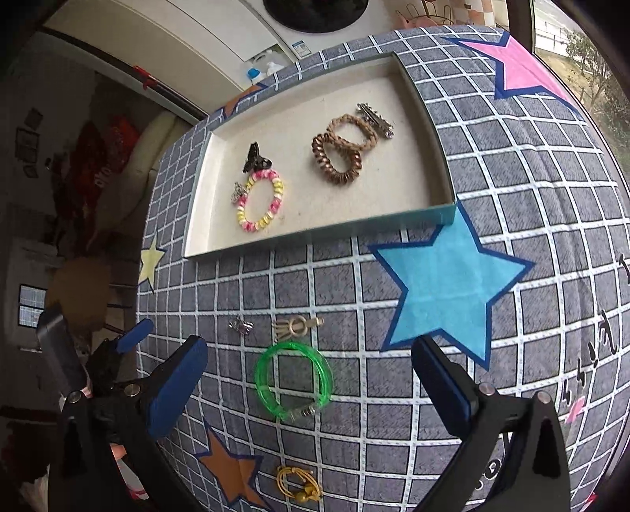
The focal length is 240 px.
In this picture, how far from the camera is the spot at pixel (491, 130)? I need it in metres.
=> It's about 0.150 meters away.
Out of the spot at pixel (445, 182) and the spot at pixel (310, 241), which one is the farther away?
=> The spot at pixel (310, 241) is the more distant one.
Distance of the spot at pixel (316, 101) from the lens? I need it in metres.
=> Its depth is about 0.258 meters.
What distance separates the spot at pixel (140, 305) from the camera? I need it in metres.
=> The camera is 0.397 meters from the spot at pixel (140, 305).
